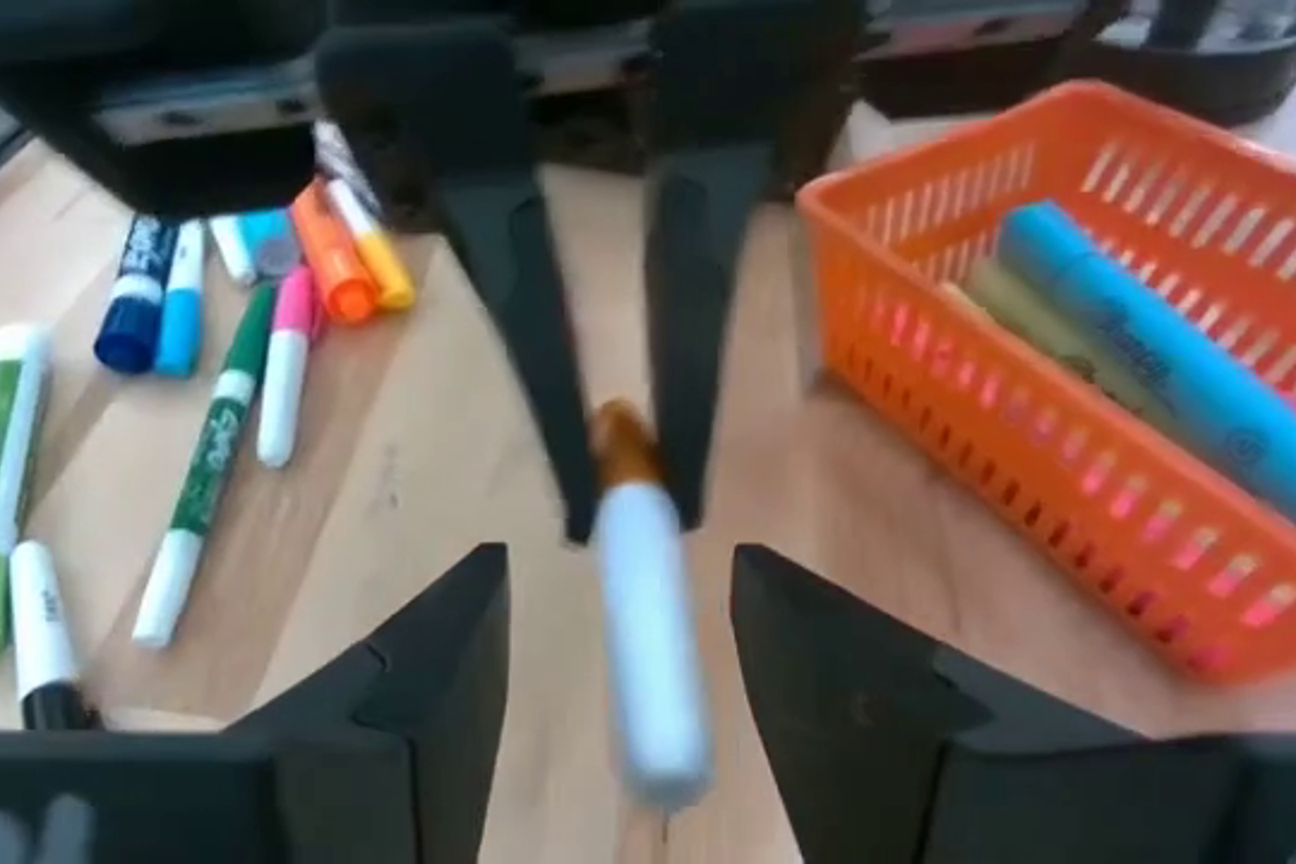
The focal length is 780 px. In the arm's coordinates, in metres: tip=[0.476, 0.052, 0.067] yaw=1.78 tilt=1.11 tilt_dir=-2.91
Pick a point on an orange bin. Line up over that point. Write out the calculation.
Orange bin: at (1194, 205)
Spot straight below the gripper: (622, 567)
Error right in the image ≈ 0.168 m
Error up in the image ≈ 0.134 m
Image right, in the arm's axes = (cos(yaw), sin(yaw)) = (cos(1.78), sin(1.78)) = (-0.208, 0.978)
Image up, in the arm's axes = (-sin(yaw), cos(yaw)) = (-0.978, -0.208)
Move = error right · image right + error up · image up = 0.168 · (-0.208, 0.978) + 0.134 · (-0.978, -0.208) = (-0.166, 0.136) m
Goal = tip + move = (0.476, 0.052) + (-0.166, 0.136) = (0.310, 0.188) m
Distance to move = √((-0.166)² + 0.136²) = 0.215 m
Lined up to begin with (within 0.02 m)? 0.215 ≥ 0.02, so no
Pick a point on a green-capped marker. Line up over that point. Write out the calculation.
Green-capped marker: at (174, 567)
Spot straight below the gripper: (622, 567)
Error right in the image ≈ -0.110 m
Error up in the image ≈ 0.051 m
Image right, in the arm's axes = (cos(yaw), sin(yaw)) = (cos(1.78), sin(1.78)) = (-0.208, 0.978)
Image up, in the arm's axes = (-sin(yaw), cos(yaw)) = (-0.978, -0.208)
Move = error right · image right + error up · image up = -0.110 · (-0.208, 0.978) + 0.051 · (-0.978, -0.208) = (-0.027, -0.118) m
Goal = tip + move = (0.476, 0.052) + (-0.027, -0.118) = (0.449, -0.066) m
Distance to move = √((-0.027)² + (-0.118)²) = 0.121 m
Lined up to begin with (within 0.02 m)? 0.121 ≥ 0.02, so no
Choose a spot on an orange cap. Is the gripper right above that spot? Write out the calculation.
Orange cap: at (344, 284)
Spot straight below the gripper: (622, 567)
Error right in the image ≈ -0.082 m
Error up in the image ≈ 0.156 m
Image right, in the arm's axes = (cos(yaw), sin(yaw)) = (cos(1.78), sin(1.78)) = (-0.208, 0.978)
Image up, in the arm's axes = (-sin(yaw), cos(yaw)) = (-0.978, -0.208)
Move = error right · image right + error up · image up = -0.082 · (-0.208, 0.978) + 0.156 · (-0.978, -0.208) = (-0.136, -0.113) m
Goal = tip + move = (0.476, 0.052) + (-0.136, -0.113) = (0.340, -0.061) m
Distance to move = √((-0.136)² + (-0.113)²) = 0.177 m
Lined up (within 0.02 m)? 0.177 ≥ 0.02, so no
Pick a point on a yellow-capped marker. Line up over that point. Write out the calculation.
Yellow-capped marker: at (378, 250)
Spot straight below the gripper: (622, 567)
Error right in the image ≈ -0.075 m
Error up in the image ≈ 0.177 m
Image right, in the arm's axes = (cos(yaw), sin(yaw)) = (cos(1.78), sin(1.78)) = (-0.208, 0.978)
Image up, in the arm's axes = (-sin(yaw), cos(yaw)) = (-0.978, -0.208)
Move = error right · image right + error up · image up = -0.075 · (-0.208, 0.978) + 0.177 · (-0.978, -0.208) = (-0.158, -0.110) m
Goal = tip + move = (0.476, 0.052) + (-0.158, -0.110) = (0.318, -0.058) m
Distance to move = √((-0.158)² + (-0.110)²) = 0.193 m
Lined up to begin with (within 0.02 m)? 0.193 ≥ 0.02, so no
